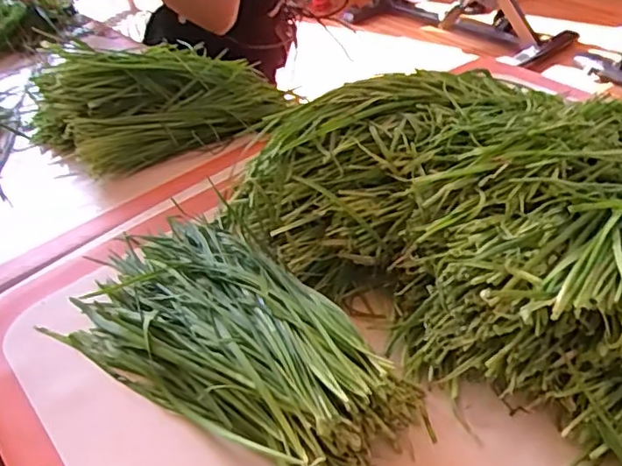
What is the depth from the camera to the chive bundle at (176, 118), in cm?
78.4
